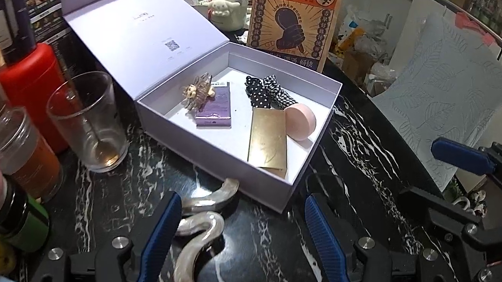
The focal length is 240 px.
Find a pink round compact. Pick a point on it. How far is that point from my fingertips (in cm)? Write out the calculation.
Where the fingertips would meet: pixel (240, 195), depth ≈ 13.1 cm
Pink round compact: pixel (301, 121), depth ≈ 30.3 cm
Forward = object depth - fingertip depth = 30.3 - 13.1 = 17.2 cm
Right of the fingertips ≈ 7.9 cm
Down from the fingertips ≈ -5.2 cm
Total distance = √(forward² + right² + down²) = √(17.2² + 7.9² + (-5.2)²) = 19.6 cm
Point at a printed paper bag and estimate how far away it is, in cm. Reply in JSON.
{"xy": [294, 7], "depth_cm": 35.5}
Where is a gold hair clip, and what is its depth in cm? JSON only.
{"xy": [198, 92], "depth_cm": 33.5}
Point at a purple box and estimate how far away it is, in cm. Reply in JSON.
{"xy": [214, 109], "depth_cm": 34.4}
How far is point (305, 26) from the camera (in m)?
0.374
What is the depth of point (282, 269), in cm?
21.2
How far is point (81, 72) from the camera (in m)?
0.346
